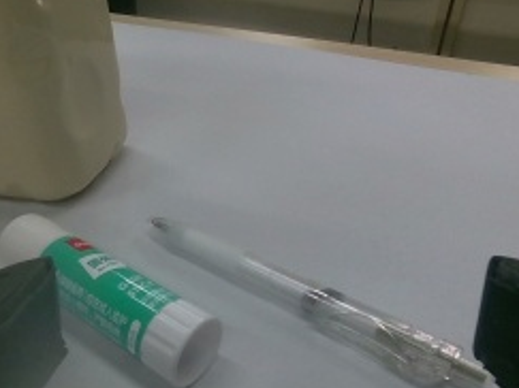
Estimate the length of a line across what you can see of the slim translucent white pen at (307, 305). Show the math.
Real span ≈ 14.0 cm
Edges: (156, 236), (484, 387)
Span in pixels = √((484 - 156)² + (387 - 236)²) = 361 px
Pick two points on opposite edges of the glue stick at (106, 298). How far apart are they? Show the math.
Real span ≈ 2.3 cm
Edges: (89, 322), (129, 267)
Span in pixels = √((129 - 89)² + (322 - 267)²) = 68 px
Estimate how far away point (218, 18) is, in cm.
158.0
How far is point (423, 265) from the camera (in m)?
0.194
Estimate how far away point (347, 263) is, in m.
0.196
